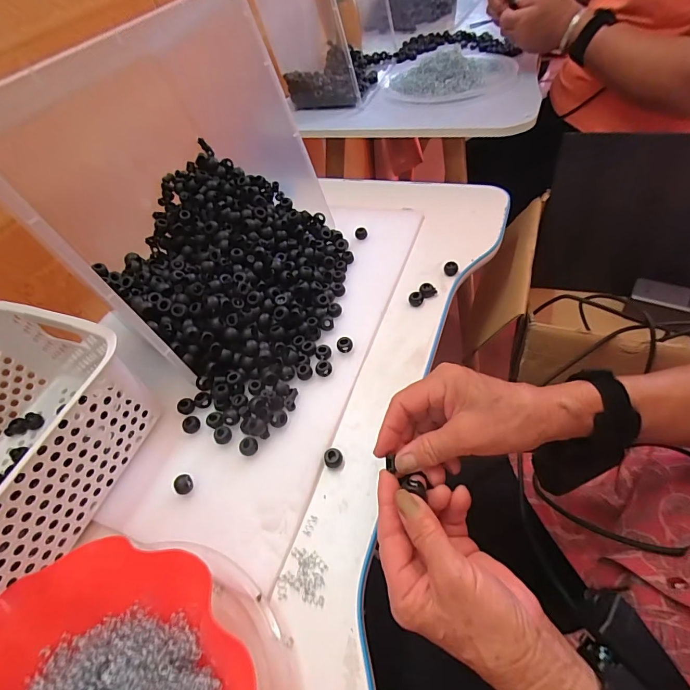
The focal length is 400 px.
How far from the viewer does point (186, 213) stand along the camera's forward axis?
19.88 inches

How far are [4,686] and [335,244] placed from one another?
512 millimetres

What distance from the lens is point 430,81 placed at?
69.9 centimetres

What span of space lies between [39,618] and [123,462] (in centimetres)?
13.0

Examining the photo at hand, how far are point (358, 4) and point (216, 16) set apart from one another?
753 mm

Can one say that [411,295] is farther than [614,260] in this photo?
No

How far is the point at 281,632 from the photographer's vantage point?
0.30 meters

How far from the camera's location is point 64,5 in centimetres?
44.4

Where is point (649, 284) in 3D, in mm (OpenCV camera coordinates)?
(495, -98, 649)

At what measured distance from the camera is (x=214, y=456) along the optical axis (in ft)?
1.28

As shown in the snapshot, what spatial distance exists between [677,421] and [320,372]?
30.3 centimetres

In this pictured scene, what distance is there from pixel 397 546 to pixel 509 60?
0.86 meters

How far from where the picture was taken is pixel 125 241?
48.6 centimetres

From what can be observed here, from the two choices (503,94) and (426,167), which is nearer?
(503,94)

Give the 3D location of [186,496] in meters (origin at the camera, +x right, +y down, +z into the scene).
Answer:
(-0.147, 0.140, 0.369)

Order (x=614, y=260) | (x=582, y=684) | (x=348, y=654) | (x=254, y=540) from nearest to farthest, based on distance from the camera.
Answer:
(x=582, y=684) < (x=348, y=654) < (x=254, y=540) < (x=614, y=260)

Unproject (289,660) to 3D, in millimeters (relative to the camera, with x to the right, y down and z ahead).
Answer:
(-40, 228, 288)

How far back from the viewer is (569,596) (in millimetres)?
356

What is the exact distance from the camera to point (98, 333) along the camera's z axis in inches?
14.10

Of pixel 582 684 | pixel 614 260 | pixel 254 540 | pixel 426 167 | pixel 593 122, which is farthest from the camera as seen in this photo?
pixel 426 167

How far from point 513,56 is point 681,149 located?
0.38 m

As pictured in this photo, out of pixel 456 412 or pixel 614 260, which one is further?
pixel 614 260

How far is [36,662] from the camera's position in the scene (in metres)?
0.29
